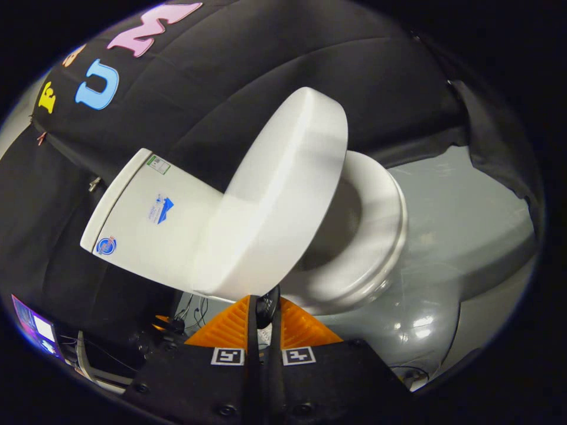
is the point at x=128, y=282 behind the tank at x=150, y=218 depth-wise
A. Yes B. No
A.
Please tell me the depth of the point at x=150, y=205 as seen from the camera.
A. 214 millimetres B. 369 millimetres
B.
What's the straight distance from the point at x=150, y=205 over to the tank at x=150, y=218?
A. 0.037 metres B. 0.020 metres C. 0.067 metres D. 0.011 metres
A.
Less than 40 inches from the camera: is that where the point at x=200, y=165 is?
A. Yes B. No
A.
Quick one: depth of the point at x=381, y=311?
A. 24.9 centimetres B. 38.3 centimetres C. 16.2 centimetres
B.
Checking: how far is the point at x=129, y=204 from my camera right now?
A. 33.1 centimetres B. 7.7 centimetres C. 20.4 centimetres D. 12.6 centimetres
A.
